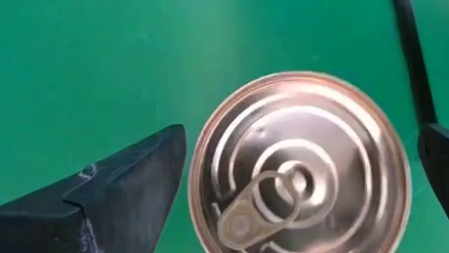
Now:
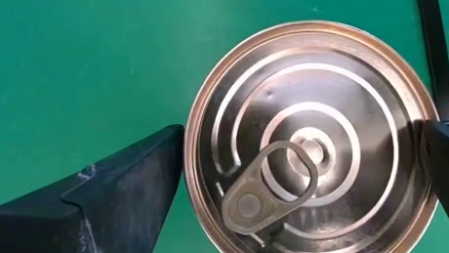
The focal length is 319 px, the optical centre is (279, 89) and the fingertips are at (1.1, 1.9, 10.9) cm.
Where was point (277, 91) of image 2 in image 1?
[268, 129]
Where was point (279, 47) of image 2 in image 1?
[271, 92]
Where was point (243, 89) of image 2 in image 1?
[239, 127]
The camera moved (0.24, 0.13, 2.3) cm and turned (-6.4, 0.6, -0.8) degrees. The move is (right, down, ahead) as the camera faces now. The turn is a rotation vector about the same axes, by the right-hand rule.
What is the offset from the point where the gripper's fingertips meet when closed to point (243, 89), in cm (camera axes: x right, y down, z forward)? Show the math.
In image 1: (239, 127)
Lens distortion: small
With the camera's turn undone = (239, 127) rotated by (6.4, -0.6, 0.8) degrees = (236, 91)
Parallax in x = 236 - 243 = -7 px, too small to triangulate
Depth by eye: about 10.8 cm
Right of the camera = (x - centre x) * depth / focal length = (243 - 279) * 10.8 / 319 = -1.2 cm
Down from the camera = (y - centre y) * depth / focal length = (89 - 89) * 10.8 / 319 = 0.0 cm
Offset = (right, down, depth) - fingertips = (-1.2, 0.0, 10.8) - (1.1, 1.9, 10.9) = (-2.3, -1.9, -0.1) cm
If I closed now, would that point be between the fingertips? maybe
